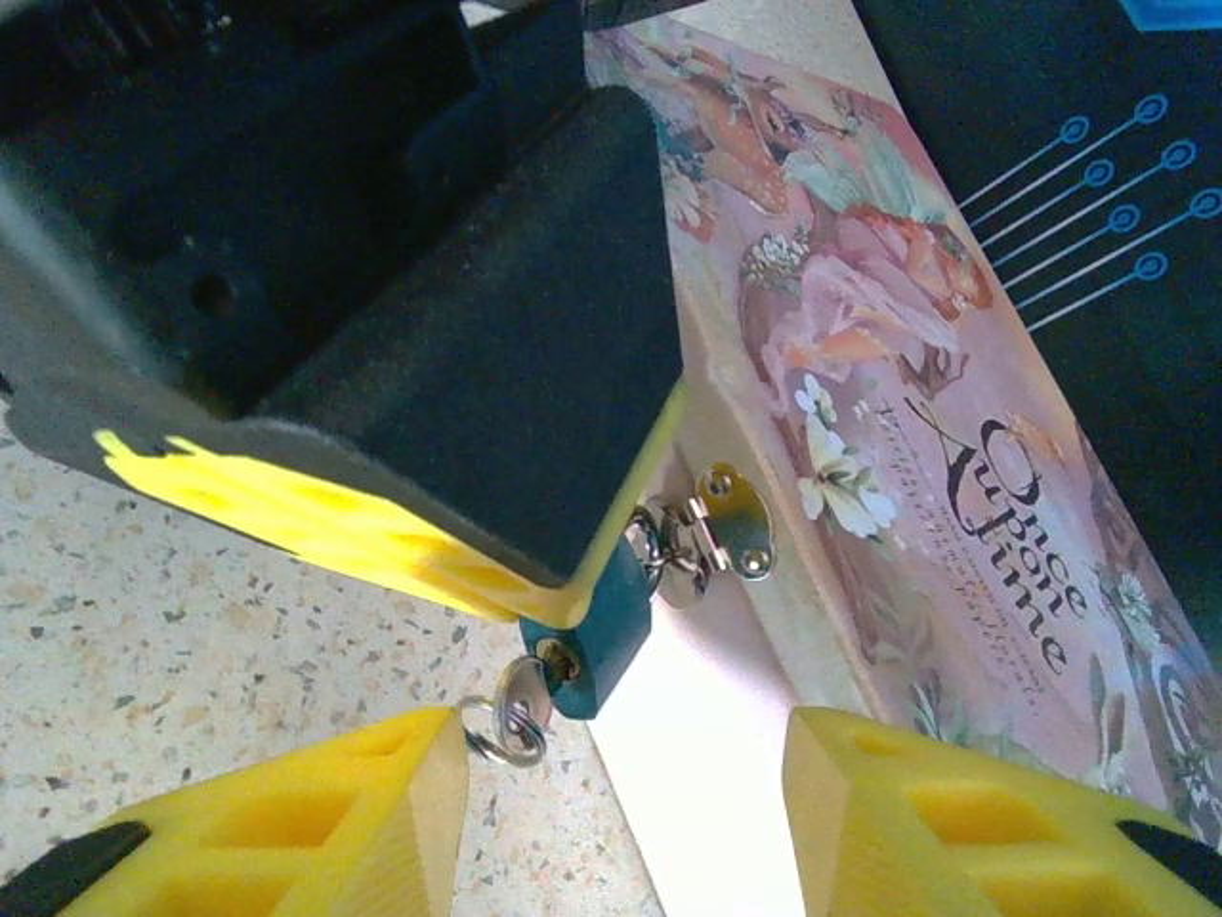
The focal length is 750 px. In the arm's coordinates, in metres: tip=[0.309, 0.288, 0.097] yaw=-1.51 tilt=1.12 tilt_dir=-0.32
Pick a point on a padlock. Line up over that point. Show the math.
Padlock: at (594, 640)
Where the gripper would land: (530, 766)
Error right in the picture ~ 0.007 m
Error up in the picture ~ 0.019 m
Picture right, in the arm's axes = (cos(yaw), sin(yaw)) = (cos(-1.51), sin(-1.51)) = (0.061, -0.998)
Picture up, in the arm's axes = (-sin(yaw), cos(yaw)) = (0.998, 0.061)
Move = error right * picture right + error up * picture up = 0.007 * (0.061, -0.998) + 0.019 * (0.998, 0.061) = (0.019, -0.006) m
Target = tip + move = (0.309, 0.288) + (0.019, -0.006) = (0.328, 0.282) m
Distance to move = sqrt(0.019**2 + (-0.006)**2) = 0.01992 m
Lined up before the move (within 0.02 m)? 0.01992 < 0.02, so yes
